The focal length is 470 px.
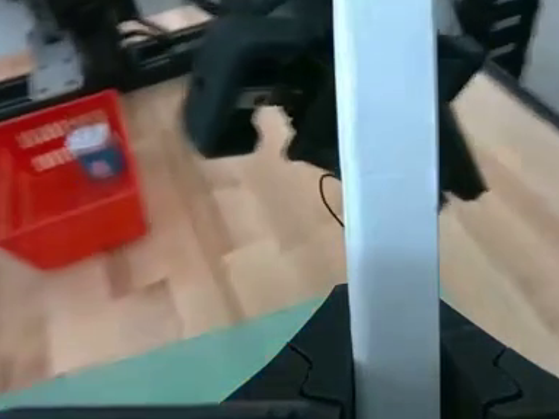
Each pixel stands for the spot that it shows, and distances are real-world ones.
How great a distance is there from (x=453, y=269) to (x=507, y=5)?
1.635ft

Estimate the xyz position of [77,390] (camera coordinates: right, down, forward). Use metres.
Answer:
(-0.129, 0.117, 0.317)

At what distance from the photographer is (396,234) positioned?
0.222 feet

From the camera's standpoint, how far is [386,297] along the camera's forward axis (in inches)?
2.70

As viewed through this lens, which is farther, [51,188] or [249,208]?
[51,188]

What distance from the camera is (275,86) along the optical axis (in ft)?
0.639

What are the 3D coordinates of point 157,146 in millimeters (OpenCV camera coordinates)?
(-116, -61, 479)

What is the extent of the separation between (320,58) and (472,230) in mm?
213

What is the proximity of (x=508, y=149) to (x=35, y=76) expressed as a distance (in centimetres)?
49.5

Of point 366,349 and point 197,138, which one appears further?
point 197,138

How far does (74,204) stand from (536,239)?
1.263 feet

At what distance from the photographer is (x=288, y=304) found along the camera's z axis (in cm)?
33.1

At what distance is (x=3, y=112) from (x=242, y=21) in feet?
1.471

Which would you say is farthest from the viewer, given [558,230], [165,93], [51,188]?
[165,93]

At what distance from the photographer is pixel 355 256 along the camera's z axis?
2.72 inches

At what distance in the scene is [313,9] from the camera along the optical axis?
22.6 cm

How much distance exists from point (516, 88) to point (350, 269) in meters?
0.463

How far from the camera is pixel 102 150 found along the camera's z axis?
1.429 ft

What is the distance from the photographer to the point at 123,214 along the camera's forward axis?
1.225 ft

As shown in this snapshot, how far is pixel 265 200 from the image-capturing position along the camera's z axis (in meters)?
0.405

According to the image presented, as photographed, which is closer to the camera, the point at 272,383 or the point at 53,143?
the point at 272,383

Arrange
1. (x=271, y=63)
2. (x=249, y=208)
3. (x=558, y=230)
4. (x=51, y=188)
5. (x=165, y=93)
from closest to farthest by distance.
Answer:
(x=271, y=63) < (x=558, y=230) < (x=249, y=208) < (x=51, y=188) < (x=165, y=93)

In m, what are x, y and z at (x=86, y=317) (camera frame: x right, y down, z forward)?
(-0.137, 0.078, 0.355)
